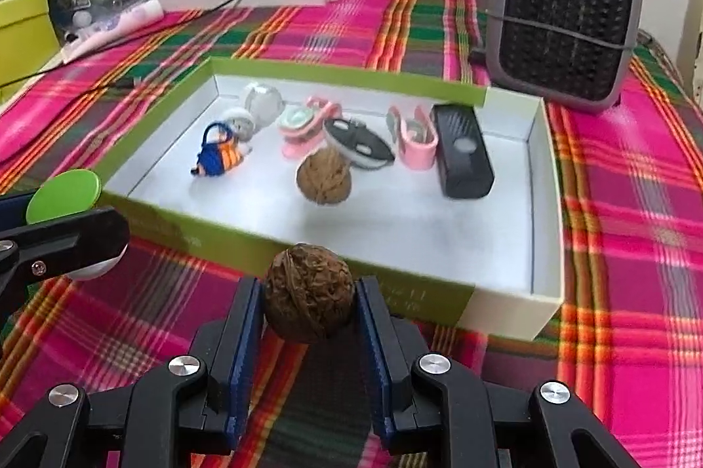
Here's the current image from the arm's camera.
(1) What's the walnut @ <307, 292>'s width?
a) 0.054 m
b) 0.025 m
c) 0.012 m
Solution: b) 0.025 m
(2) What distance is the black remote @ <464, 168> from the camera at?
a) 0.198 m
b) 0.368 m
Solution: a) 0.198 m
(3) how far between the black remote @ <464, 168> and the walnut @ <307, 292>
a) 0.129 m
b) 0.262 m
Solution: a) 0.129 m
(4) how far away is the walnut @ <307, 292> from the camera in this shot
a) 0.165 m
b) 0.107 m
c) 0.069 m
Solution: b) 0.107 m
